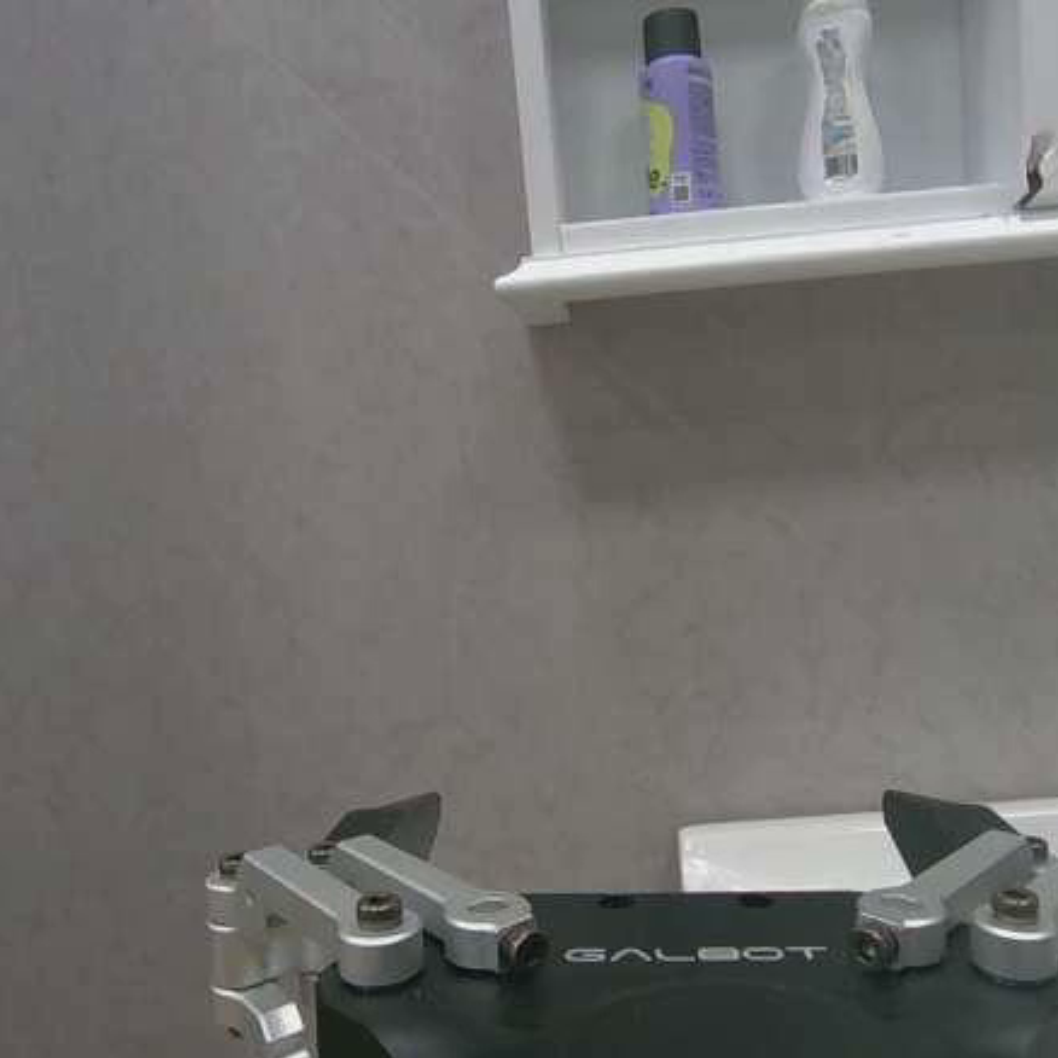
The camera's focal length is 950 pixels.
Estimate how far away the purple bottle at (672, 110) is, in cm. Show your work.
Actual size ≈ 4.0 cm
Opposite edges: (646, 112), (714, 107)
Size in pixels = √((714 − 646)² + (112 − 107)²) = 68 px
Distance from the camera = focal length × actual size / size in pixels = 950 × 4.0 / 68 = 55.9 cm
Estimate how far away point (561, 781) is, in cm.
69.7
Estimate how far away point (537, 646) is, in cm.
68.2
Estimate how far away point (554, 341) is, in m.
0.649
